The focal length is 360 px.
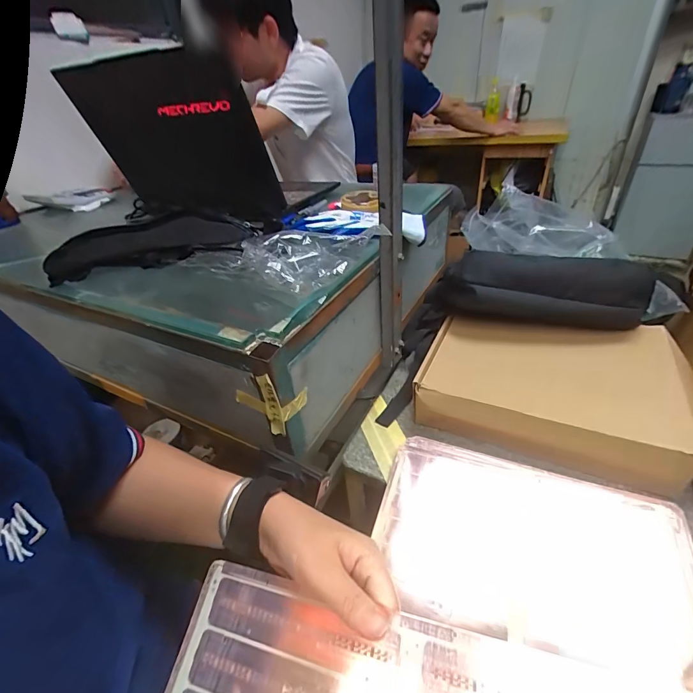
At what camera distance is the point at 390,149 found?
0.428 m

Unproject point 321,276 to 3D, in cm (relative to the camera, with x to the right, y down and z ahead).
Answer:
(-2.6, -7.4, 37.7)

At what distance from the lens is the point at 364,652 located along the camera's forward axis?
22.6 cm

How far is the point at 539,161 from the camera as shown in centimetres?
166.0

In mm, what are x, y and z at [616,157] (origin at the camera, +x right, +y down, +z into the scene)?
(1504, -1050, 1991)

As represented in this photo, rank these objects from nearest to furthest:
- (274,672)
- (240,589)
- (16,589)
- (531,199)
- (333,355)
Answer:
1. (16,589)
2. (274,672)
3. (240,589)
4. (333,355)
5. (531,199)

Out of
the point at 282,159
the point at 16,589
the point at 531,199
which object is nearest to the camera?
the point at 16,589

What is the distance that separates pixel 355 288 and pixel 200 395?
236 mm

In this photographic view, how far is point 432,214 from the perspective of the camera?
0.690 meters

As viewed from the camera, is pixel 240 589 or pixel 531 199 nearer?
pixel 240 589

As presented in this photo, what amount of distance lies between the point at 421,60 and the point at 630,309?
1.463 meters

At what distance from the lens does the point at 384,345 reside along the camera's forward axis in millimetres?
591

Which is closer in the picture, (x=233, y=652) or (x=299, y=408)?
(x=233, y=652)

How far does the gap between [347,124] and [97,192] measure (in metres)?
0.720

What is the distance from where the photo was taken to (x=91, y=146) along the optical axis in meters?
0.877

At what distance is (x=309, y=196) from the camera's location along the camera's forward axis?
0.720 metres

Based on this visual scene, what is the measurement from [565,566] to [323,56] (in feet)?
3.698

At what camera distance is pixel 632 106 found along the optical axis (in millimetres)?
1780

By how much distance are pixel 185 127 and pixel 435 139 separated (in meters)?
1.613

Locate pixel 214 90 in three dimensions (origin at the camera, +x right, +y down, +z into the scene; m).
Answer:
(-0.184, -0.354, 0.496)

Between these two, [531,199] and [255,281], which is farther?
[531,199]

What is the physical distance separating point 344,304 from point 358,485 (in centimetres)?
28.0

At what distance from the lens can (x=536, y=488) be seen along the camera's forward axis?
435 millimetres
